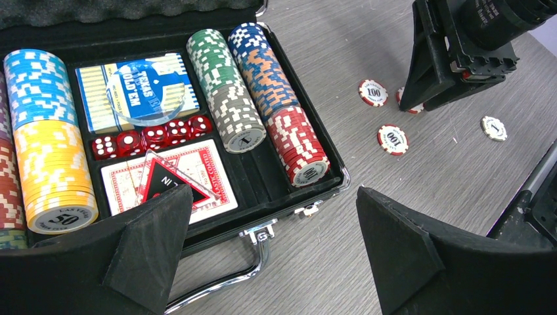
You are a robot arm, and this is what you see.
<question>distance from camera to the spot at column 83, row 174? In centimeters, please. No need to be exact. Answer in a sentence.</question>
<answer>Seen from the camera, the spot at column 83, row 174 lies at a depth of 20 centimeters.</answer>
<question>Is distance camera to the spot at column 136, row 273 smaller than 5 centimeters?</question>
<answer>nope</answer>
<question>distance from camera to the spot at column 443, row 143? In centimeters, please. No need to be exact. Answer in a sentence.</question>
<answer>The spot at column 443, row 143 is at a depth of 35 centimeters.</answer>
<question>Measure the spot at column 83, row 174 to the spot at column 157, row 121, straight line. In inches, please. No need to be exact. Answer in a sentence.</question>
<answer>Going straight from the spot at column 83, row 174 to the spot at column 157, row 121 covers 3 inches.</answer>
